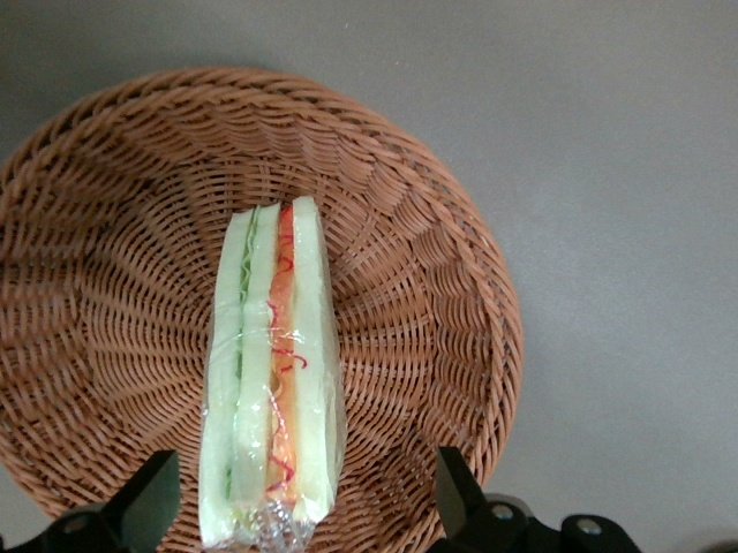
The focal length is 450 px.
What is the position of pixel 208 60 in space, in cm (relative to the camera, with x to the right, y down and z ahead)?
(-9.0, -12.2, 24.4)

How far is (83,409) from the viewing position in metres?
0.276

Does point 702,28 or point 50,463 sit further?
point 50,463

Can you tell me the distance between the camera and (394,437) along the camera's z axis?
282 mm

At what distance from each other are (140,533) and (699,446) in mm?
333

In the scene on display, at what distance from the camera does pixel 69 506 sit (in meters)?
0.258

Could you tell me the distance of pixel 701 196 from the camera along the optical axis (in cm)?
25.6

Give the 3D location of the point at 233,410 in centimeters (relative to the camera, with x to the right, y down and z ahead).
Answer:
(-5.5, 5.1, 17.6)

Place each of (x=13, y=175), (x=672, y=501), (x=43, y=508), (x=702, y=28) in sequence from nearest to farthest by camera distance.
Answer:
(x=13, y=175)
(x=702, y=28)
(x=43, y=508)
(x=672, y=501)

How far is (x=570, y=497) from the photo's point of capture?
307mm

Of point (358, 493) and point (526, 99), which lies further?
point (358, 493)

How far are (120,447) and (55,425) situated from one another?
0.127ft

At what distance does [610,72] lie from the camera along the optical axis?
0.241 metres

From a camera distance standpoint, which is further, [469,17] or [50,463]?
[50,463]

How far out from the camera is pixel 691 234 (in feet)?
0.857

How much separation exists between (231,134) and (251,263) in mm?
69

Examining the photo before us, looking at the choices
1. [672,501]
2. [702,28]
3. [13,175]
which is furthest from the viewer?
[672,501]

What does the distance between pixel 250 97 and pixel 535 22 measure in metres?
0.157

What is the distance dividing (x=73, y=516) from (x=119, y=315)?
0.188m

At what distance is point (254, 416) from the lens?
0.173 m

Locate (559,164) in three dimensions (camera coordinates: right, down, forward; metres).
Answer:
(0.106, -0.067, 0.253)

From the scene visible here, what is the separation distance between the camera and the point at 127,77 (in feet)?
0.810

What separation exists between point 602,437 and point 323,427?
0.214 m
